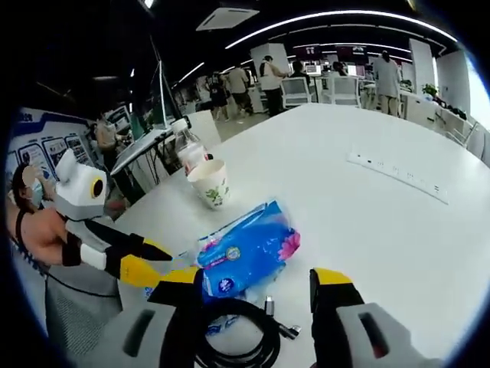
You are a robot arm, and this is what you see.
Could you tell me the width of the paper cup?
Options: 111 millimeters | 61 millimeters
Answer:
61 millimeters
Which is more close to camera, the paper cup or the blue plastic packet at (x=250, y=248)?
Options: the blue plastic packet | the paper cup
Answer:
the blue plastic packet
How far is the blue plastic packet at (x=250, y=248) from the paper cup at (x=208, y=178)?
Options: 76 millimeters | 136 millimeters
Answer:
136 millimeters
